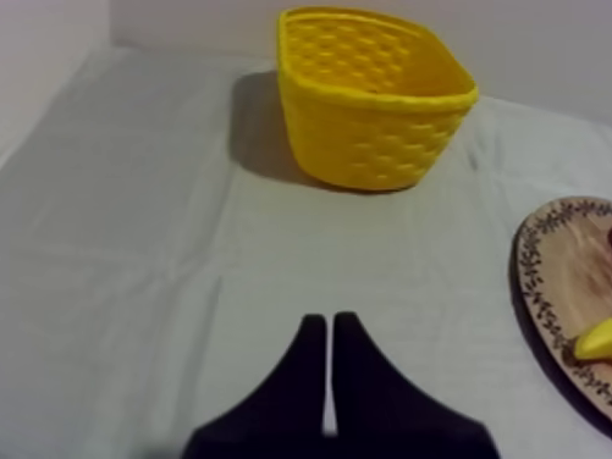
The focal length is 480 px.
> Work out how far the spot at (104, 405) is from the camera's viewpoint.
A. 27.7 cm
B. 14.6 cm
A
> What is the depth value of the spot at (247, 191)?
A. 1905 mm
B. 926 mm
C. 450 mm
C
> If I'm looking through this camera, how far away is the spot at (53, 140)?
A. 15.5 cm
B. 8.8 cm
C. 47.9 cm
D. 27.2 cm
C
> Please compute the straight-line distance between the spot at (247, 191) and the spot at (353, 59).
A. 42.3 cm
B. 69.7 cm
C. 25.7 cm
C
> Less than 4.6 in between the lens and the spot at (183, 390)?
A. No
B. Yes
A
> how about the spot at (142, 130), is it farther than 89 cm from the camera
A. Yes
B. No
B
